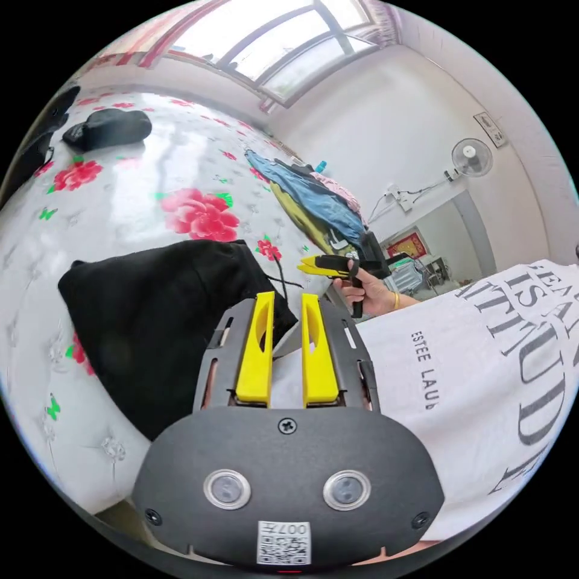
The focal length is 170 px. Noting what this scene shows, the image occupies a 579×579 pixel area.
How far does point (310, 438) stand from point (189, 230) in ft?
1.146

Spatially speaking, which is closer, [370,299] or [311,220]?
[370,299]

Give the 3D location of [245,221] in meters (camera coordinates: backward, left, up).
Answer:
(-0.408, 0.120, 0.189)

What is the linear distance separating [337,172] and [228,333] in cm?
197.6

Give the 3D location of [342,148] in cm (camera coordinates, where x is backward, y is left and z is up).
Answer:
(-132.3, -52.9, 150.0)

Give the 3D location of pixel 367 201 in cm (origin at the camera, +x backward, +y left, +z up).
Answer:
(-147.8, -77.2, 93.8)

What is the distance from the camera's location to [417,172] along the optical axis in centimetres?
108.0

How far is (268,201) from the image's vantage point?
559 millimetres

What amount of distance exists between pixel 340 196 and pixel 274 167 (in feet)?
1.294

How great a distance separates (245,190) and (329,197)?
0.483 metres

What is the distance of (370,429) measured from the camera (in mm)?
42

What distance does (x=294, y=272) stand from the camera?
0.451m

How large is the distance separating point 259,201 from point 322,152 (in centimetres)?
158.8

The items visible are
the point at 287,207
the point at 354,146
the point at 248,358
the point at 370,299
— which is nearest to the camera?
the point at 248,358

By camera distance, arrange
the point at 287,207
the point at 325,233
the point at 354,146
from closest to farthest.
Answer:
the point at 287,207 → the point at 325,233 → the point at 354,146

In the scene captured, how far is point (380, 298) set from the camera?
0.295 metres

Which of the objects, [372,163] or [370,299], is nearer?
[370,299]

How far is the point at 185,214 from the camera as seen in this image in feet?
0.927

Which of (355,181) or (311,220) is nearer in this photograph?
(311,220)

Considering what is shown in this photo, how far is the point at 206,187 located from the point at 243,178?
212mm

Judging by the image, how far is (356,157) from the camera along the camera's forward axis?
131.2 centimetres

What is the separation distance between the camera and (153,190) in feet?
0.797

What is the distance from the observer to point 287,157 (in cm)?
131.7
